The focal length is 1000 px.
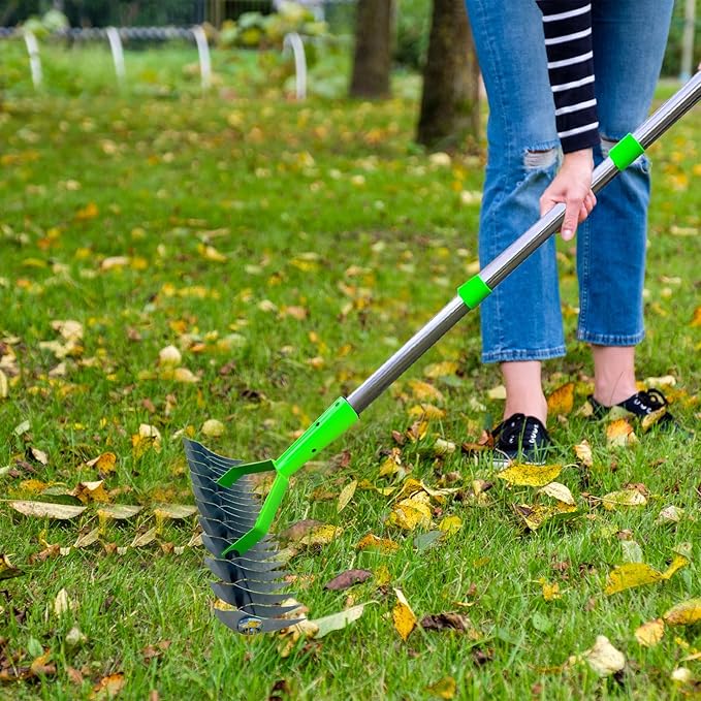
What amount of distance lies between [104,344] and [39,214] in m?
1.96

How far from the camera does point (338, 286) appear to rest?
157 inches

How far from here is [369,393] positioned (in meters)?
2.03

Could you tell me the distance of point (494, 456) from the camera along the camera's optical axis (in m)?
2.35

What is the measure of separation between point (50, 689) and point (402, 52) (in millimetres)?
16030

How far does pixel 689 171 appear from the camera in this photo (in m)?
6.22

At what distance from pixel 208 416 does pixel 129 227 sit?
7.17 feet

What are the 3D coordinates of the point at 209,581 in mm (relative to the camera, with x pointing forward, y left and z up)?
(1915, 271, -443)

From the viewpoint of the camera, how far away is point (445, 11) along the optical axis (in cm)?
661

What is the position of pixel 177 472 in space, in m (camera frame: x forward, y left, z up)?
(2.45, 0.42, -0.30)

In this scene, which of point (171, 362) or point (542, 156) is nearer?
point (542, 156)

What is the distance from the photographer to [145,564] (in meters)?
2.03

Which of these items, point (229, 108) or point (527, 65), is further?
point (229, 108)

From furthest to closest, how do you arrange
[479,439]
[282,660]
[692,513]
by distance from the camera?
[479,439] > [692,513] > [282,660]

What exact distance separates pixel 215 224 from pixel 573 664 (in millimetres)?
3646

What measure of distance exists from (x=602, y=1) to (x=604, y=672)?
5.06ft

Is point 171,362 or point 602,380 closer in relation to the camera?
point 602,380

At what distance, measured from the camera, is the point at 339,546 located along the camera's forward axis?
2.01 meters

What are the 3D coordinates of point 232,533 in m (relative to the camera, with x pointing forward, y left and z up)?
(1.92, 0.23, -0.35)

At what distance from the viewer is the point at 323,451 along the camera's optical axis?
2.66m

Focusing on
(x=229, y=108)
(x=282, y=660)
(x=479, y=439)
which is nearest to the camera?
(x=282, y=660)

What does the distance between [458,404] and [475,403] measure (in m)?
0.06

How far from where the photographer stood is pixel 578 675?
5.14ft
